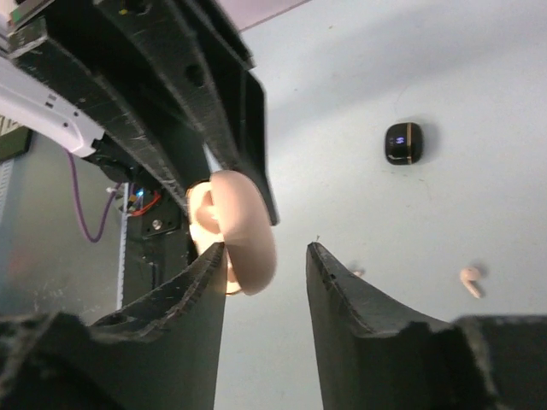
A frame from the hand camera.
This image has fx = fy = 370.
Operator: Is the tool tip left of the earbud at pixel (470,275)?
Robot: yes
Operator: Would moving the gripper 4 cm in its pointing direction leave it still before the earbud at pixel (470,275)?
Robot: yes
